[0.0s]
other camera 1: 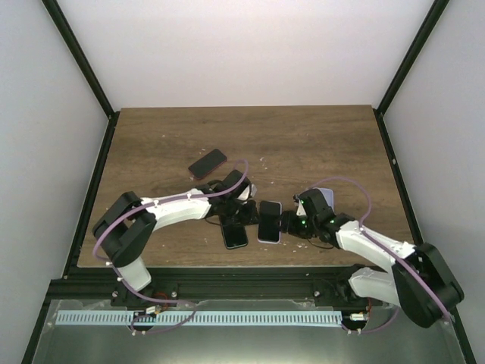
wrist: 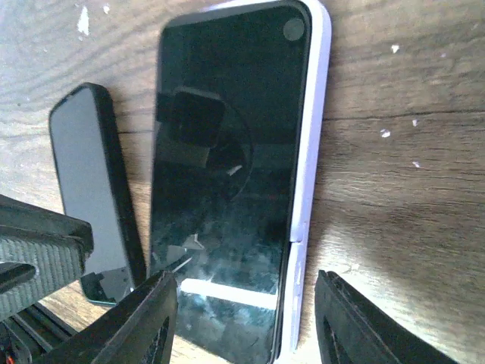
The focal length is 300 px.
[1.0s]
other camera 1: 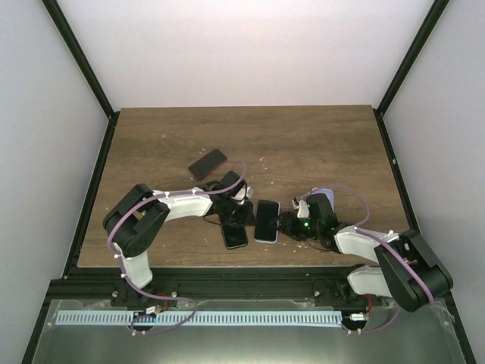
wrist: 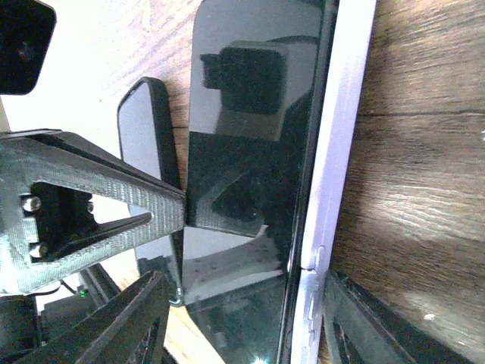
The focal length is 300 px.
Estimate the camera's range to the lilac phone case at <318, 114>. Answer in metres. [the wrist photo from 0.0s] 0.10
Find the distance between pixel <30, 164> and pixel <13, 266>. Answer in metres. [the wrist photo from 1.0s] 0.04
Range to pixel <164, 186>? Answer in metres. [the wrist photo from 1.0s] 0.14
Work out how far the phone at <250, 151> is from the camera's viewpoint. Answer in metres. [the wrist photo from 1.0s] 0.10
